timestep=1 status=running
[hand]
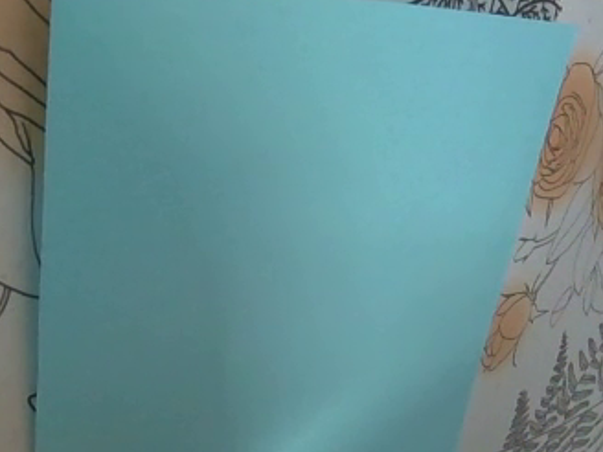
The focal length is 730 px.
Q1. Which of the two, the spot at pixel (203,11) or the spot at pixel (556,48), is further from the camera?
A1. spot at pixel (556,48)

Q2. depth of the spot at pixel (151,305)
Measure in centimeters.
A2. 7.9

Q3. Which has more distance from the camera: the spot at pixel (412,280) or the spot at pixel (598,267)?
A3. spot at pixel (598,267)

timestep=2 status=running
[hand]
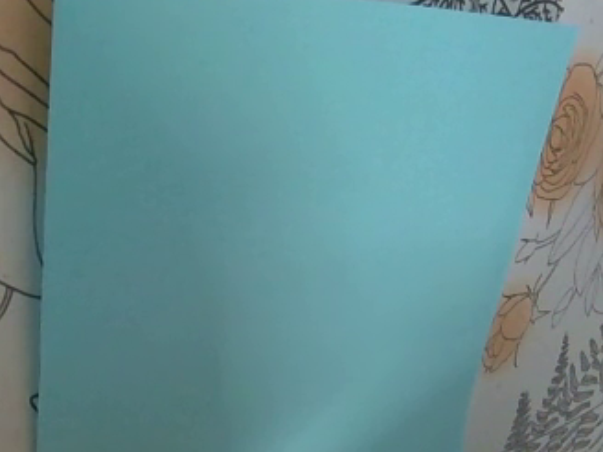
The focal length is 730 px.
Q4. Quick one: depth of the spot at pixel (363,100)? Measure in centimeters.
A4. 9.5

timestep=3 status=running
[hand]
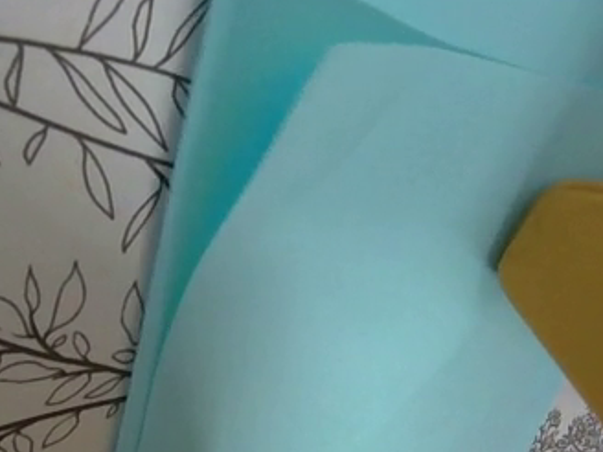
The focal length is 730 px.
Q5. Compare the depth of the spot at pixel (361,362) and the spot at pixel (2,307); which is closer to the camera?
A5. spot at pixel (2,307)

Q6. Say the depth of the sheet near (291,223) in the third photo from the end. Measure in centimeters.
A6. 9.2

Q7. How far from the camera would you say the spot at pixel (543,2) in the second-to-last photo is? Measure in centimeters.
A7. 12.8

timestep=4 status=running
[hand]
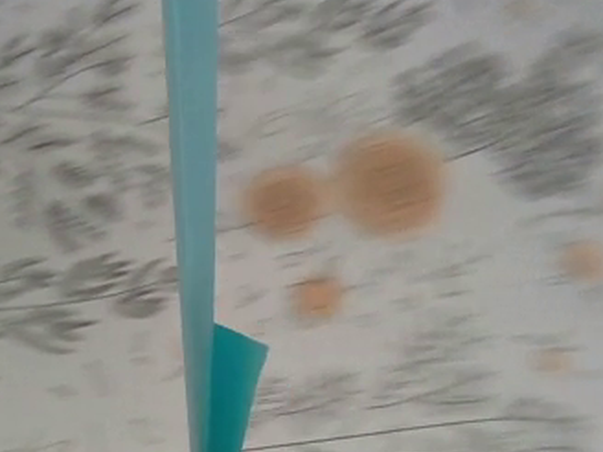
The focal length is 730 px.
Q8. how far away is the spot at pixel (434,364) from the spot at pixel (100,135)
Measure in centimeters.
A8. 15.2

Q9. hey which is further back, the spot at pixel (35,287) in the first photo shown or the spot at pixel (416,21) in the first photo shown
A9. spot at pixel (416,21) in the first photo shown

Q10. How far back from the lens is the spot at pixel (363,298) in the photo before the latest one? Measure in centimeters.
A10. 9.2

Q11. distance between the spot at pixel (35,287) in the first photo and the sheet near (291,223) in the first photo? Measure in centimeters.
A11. 3.5

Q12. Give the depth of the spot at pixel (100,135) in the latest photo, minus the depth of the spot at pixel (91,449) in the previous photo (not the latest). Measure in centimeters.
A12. 19.9

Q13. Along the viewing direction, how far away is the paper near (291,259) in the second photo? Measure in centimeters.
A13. 9.3

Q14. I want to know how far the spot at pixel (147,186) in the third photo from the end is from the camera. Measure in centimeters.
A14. 7.4

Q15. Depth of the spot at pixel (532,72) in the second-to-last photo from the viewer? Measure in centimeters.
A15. 9.9

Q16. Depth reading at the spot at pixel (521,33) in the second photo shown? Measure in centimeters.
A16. 11.9

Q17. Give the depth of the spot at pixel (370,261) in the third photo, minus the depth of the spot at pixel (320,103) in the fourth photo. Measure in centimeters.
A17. -20.1

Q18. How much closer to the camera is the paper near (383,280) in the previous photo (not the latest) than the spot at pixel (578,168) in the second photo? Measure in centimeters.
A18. 6.4

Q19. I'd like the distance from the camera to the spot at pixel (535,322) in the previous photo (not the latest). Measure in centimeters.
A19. 10.2

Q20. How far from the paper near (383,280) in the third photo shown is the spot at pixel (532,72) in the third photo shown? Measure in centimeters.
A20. 3.2

